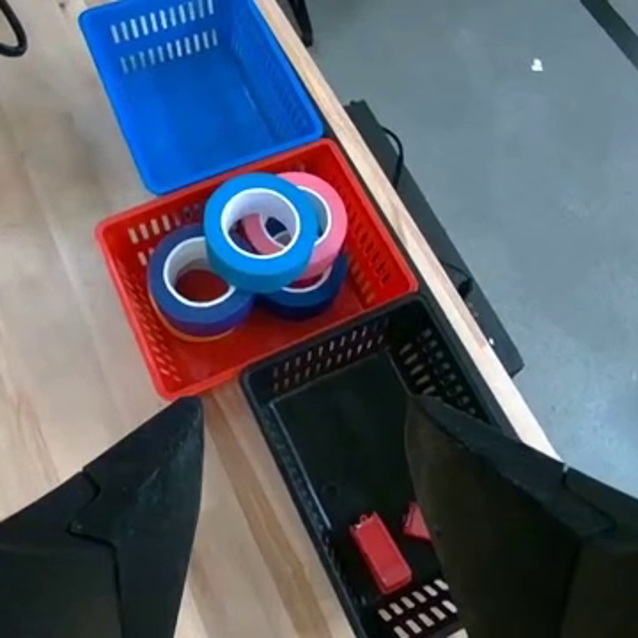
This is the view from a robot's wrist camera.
**Question:** A crop window starts centred on the image; to bring it closer to the red basket at column 147, row 342, should it slide left or right?
**Answer:** Left.

**Question:** Would turning the camera right swing it away from or toward the red basket at column 147, row 342?
**Answer:** Away from.

